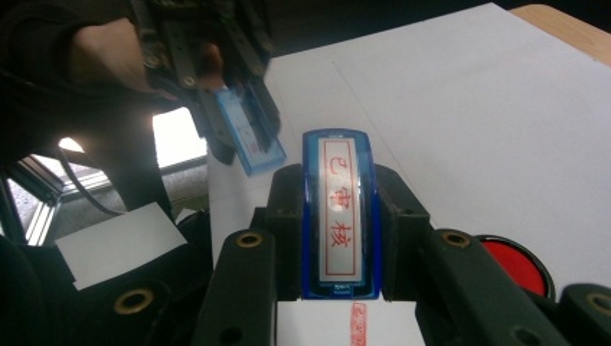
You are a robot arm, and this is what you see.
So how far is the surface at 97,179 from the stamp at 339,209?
162.2 centimetres
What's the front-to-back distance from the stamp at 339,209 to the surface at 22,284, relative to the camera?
18.1 centimetres
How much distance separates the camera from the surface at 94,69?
26.2 centimetres
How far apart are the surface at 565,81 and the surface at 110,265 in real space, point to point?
55.2 centimetres
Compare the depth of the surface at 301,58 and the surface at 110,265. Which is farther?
the surface at 301,58
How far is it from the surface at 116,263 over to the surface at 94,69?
18.9 centimetres
